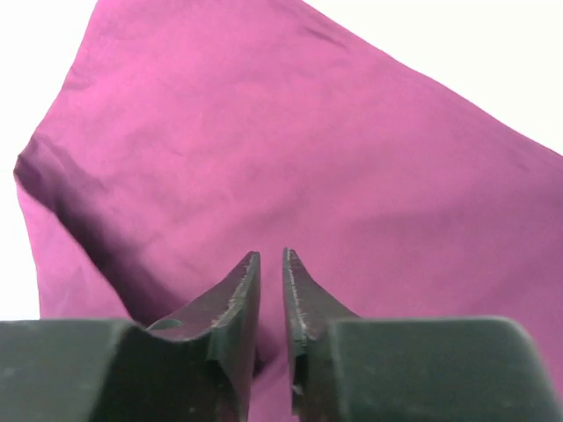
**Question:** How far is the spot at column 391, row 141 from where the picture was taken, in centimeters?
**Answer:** Around 20.9 centimeters.

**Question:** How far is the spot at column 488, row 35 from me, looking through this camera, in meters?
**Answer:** Around 0.187 meters.

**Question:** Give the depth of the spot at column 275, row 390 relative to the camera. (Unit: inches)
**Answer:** Around 9.3 inches.

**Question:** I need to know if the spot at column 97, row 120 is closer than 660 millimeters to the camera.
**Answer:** Yep.

